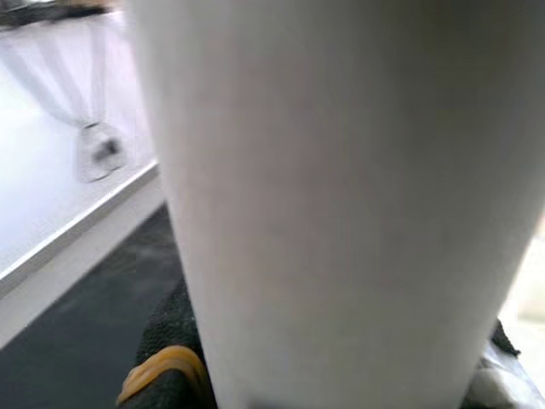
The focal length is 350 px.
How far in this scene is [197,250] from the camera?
0.057 m

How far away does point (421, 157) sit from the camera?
0.041 m

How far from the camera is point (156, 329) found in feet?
0.213

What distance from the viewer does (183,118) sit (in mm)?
47

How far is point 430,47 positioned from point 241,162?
2.6cm

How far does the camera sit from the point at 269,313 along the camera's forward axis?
0.054m

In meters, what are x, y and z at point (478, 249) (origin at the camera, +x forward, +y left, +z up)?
(0.048, -0.029, -0.007)

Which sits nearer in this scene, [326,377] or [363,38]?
[363,38]

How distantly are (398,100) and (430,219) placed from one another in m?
0.016

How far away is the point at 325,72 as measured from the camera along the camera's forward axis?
1.52 inches

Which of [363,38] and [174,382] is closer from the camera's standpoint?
[363,38]

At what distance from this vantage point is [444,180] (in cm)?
4.2

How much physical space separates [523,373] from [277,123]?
64mm

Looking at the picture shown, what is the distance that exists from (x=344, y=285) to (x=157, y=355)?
1.48 inches

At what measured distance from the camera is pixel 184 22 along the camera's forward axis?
41 mm

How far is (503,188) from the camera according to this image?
44 millimetres

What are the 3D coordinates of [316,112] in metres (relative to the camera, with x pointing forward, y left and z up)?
(0.040, -0.005, 0.011)

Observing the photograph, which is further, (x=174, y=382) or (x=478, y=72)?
(x=174, y=382)

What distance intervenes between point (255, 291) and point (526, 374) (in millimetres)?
53

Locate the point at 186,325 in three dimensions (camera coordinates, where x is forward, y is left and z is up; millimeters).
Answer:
(65, 17, -24)

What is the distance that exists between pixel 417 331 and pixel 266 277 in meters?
0.026
